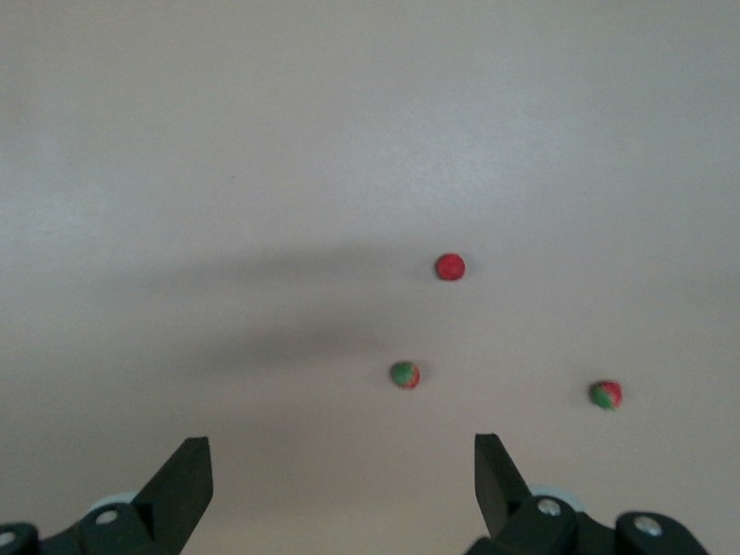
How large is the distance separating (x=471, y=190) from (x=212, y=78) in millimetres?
317

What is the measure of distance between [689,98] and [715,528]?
53.3cm

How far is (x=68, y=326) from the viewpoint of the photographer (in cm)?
55.6

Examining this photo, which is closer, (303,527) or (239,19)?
(239,19)

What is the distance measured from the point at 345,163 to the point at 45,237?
37.5 centimetres

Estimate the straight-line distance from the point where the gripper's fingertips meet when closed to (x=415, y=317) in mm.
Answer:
379

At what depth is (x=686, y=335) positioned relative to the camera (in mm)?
529

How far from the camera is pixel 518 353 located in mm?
540

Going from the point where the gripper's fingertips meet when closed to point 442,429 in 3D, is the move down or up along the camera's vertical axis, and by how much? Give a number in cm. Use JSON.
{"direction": "down", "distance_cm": 12.9}

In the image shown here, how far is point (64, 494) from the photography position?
23.46 inches

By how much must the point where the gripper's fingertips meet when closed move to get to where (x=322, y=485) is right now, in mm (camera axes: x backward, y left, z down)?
(-420, 56, 210)

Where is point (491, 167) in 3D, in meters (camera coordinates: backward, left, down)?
(-0.503, -0.134, -0.126)

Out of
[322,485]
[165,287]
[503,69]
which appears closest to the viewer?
[503,69]

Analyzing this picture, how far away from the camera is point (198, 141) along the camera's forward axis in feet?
1.672

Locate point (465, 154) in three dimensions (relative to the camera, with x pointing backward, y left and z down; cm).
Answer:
(-50.2, -10.4, -14.0)

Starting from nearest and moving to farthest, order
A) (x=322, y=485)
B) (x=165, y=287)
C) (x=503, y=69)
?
1. (x=503, y=69)
2. (x=165, y=287)
3. (x=322, y=485)

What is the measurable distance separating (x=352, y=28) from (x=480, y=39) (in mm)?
140

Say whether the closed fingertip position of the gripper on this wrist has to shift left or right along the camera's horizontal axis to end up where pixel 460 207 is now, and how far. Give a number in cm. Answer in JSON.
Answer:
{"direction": "right", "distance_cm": 11.1}

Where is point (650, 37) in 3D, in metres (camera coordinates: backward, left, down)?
(-0.473, -0.296, -0.258)

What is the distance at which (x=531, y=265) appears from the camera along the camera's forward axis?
52.1cm

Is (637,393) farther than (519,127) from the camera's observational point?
Yes

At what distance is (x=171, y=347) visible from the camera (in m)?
0.556

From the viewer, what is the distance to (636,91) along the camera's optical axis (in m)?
0.482

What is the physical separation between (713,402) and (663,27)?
439mm

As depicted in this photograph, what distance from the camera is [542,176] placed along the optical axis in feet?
1.649

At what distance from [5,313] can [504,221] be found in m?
0.624
